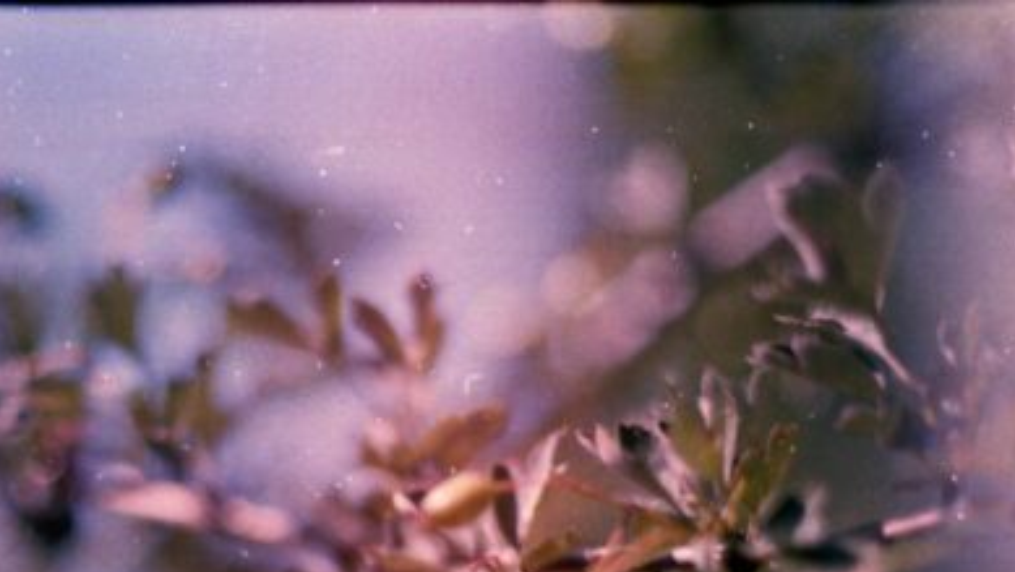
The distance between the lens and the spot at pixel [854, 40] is 0.275 m.
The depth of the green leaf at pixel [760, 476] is 0.187 m.
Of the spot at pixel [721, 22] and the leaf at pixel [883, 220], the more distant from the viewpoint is the spot at pixel [721, 22].
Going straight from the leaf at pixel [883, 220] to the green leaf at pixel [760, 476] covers 0.035 m.
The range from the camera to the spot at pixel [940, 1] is 0.260 m.
